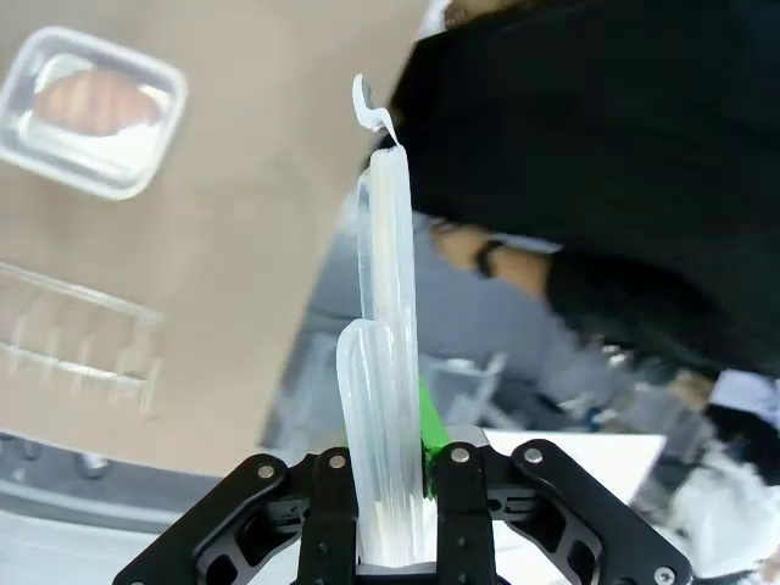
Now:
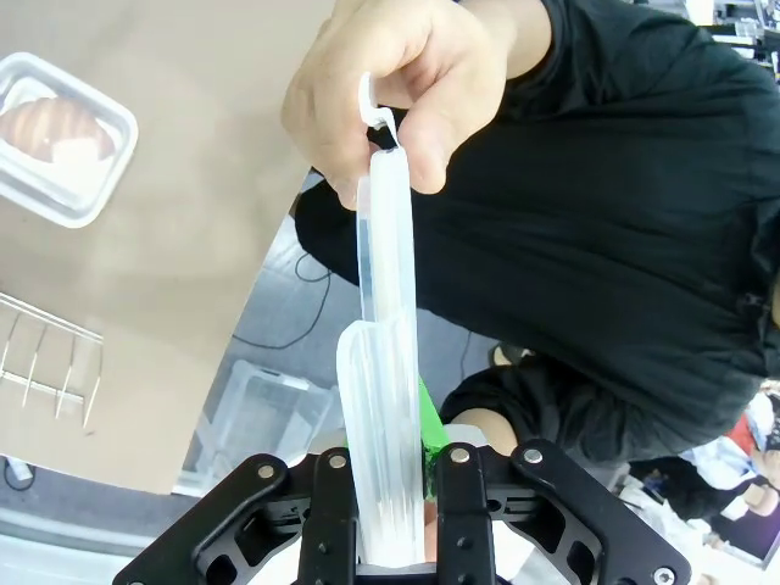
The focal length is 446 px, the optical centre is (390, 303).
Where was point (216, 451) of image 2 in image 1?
[295, 427]
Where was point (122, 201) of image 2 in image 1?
[175, 169]
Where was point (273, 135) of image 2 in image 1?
[336, 87]
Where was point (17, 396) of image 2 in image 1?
[69, 384]
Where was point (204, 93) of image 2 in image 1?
[255, 48]
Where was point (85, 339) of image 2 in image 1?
[145, 319]
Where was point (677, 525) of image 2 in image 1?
[758, 491]
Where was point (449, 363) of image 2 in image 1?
[530, 325]
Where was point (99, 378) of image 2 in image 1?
[160, 360]
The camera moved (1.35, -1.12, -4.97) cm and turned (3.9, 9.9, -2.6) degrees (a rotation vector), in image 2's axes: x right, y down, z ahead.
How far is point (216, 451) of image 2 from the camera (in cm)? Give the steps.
Match in image 1: (295, 427)
Lens distortion: too large to triangulate
Estimated depth ≈ 150.9 cm
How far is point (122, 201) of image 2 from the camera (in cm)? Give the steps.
Match in image 1: (175, 169)
Lens distortion: too large to triangulate
Estimated depth ≈ 43.3 cm
